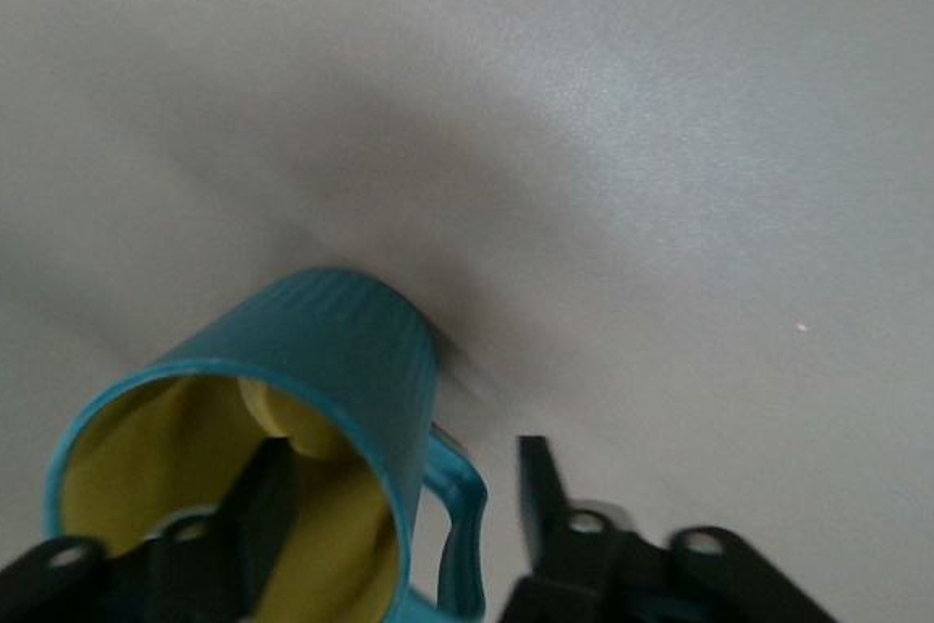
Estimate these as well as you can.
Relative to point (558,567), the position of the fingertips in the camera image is higher.
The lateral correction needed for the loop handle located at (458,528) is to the right.
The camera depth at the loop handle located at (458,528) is 192mm.
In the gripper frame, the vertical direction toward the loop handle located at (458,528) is down.
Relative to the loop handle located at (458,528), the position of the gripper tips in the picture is higher.
